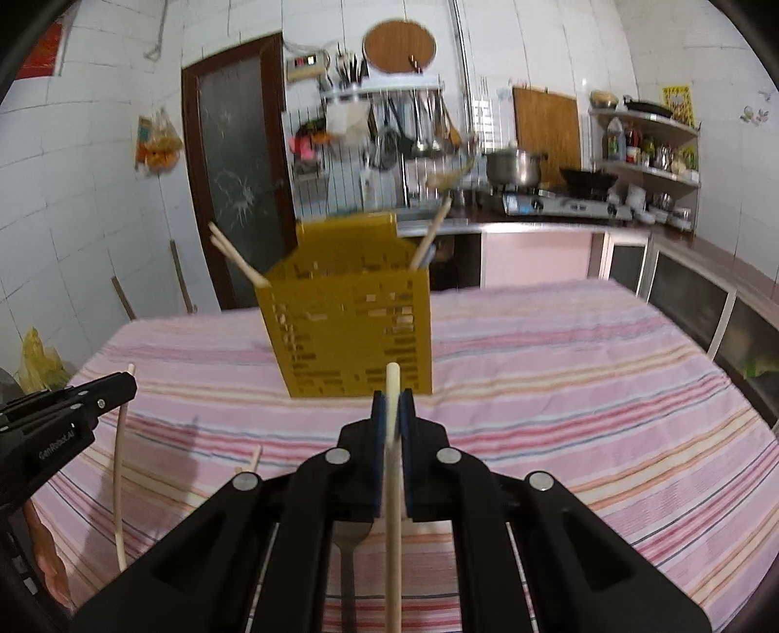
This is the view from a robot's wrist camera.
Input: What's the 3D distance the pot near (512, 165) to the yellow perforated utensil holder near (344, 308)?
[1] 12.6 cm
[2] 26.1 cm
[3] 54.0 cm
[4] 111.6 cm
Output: 4
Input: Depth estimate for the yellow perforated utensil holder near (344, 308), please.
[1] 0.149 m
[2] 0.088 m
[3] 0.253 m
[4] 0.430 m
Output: 3
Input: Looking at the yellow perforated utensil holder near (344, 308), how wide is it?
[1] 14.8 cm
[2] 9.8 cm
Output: 1
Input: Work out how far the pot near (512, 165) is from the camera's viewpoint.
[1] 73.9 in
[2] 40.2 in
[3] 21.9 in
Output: 2
